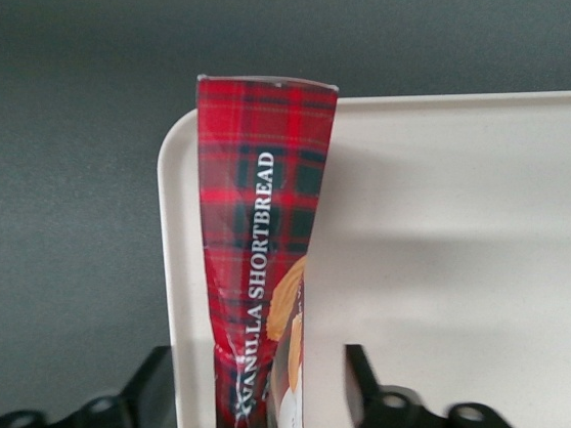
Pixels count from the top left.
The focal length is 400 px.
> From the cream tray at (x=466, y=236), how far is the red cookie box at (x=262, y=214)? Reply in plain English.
The direct distance between the cream tray at (x=466, y=236) and the red cookie box at (x=262, y=214) works out to 16.2 centimetres.
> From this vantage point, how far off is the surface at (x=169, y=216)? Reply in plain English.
The photo places the surface at (x=169, y=216) at a depth of 21.0 centimetres.
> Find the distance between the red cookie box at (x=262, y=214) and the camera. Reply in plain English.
The red cookie box at (x=262, y=214) sits 10.4 centimetres from the camera.
